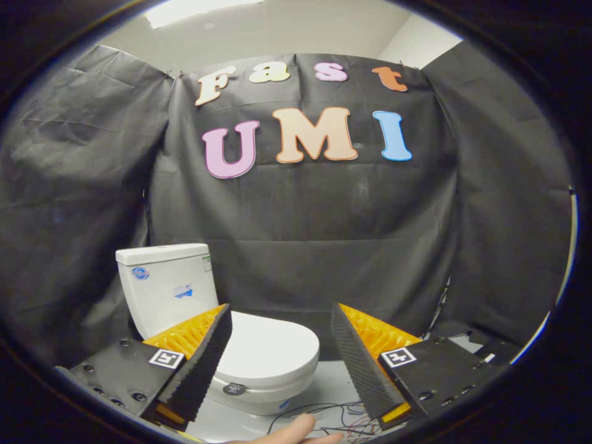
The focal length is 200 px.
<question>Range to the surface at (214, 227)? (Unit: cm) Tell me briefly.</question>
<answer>It's roughly 83.4 cm from the lens.</answer>
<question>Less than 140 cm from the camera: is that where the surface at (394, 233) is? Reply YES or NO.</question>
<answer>YES</answer>
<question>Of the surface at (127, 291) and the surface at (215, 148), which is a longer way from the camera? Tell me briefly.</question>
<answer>It's the surface at (215, 148).</answer>
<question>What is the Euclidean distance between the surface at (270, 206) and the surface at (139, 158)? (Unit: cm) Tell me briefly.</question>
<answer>69.9 cm</answer>
